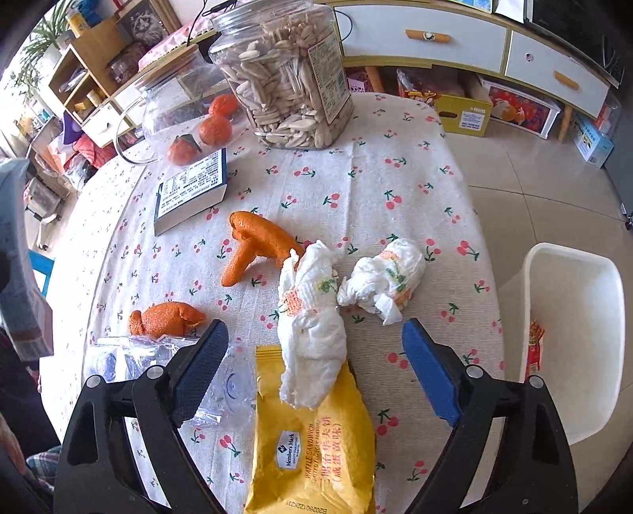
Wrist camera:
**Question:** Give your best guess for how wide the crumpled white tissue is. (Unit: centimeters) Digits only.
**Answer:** 4

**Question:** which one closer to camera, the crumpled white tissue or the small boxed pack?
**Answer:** crumpled white tissue

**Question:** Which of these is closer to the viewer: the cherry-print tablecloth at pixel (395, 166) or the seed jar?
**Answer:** seed jar

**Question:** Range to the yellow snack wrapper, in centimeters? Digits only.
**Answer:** 10

